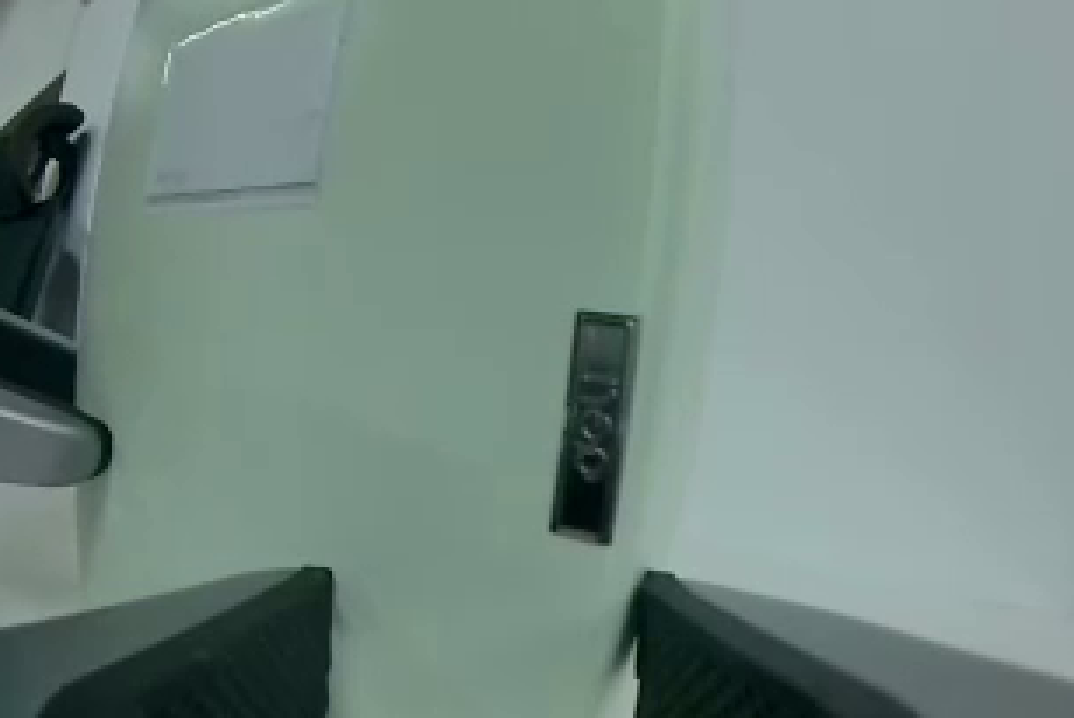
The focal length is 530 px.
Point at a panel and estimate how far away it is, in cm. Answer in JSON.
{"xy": [421, 341], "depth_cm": 9.5}
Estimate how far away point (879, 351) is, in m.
0.342
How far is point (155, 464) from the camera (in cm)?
12.8
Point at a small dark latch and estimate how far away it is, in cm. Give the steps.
Location: (592, 429)
Edge pixels: (580, 538), (608, 315)
Span in pixels = sqrt((608 - 580)^2 + (538 - 315)^2) = 225 px
Actual span: about 3.5 cm
Distance = focal length * actual span / span in pixels = 530 * 3.5 / 225 = 8.2 cm
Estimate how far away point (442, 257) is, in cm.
9.4
